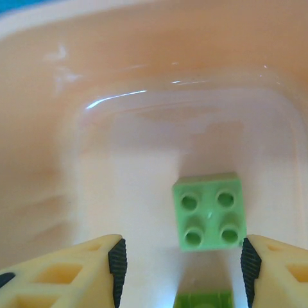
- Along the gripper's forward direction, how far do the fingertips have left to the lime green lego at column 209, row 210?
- roughly 2.1 centimetres
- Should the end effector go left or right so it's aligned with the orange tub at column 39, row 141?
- left
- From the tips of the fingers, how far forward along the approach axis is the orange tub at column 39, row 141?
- roughly 4.8 centimetres
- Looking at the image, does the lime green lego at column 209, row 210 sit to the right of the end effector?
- yes
